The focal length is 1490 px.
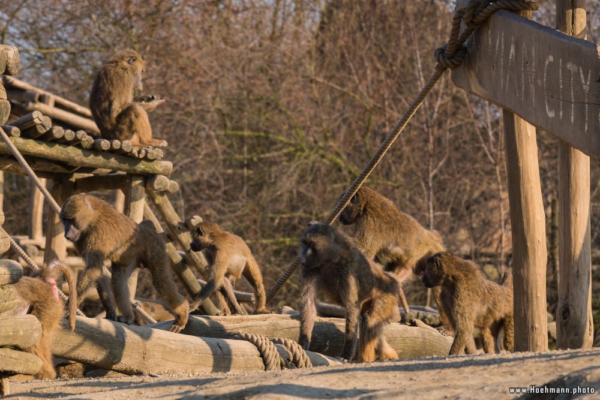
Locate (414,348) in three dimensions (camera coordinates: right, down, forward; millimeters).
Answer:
(1087, 1409, 14180)

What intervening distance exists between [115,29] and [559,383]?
24228mm

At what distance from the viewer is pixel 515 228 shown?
30.0ft

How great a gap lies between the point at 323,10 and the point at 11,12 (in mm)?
6736

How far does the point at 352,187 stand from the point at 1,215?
13.8 feet

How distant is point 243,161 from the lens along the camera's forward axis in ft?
102

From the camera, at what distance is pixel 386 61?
30.7m

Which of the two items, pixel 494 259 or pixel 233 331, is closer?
pixel 233 331

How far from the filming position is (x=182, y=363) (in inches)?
442

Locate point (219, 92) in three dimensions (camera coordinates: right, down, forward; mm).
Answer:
(-1647, -2192, 30437)

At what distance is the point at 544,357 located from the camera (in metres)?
7.10

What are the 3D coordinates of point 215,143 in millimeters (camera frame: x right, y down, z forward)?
(-1683, -1126, 29766)

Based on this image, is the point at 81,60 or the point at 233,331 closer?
the point at 233,331

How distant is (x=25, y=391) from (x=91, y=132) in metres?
12.6

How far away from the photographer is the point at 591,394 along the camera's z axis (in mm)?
5289

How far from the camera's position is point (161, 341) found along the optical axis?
36.7ft

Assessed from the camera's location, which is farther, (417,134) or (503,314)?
(417,134)

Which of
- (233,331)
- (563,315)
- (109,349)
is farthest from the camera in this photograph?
(233,331)

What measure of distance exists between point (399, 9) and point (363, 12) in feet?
3.40

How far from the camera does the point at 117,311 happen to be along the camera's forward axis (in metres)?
13.0

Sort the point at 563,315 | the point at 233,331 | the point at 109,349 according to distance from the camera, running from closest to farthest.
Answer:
1. the point at 563,315
2. the point at 109,349
3. the point at 233,331

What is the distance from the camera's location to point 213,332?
12984mm

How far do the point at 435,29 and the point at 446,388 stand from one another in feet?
80.4
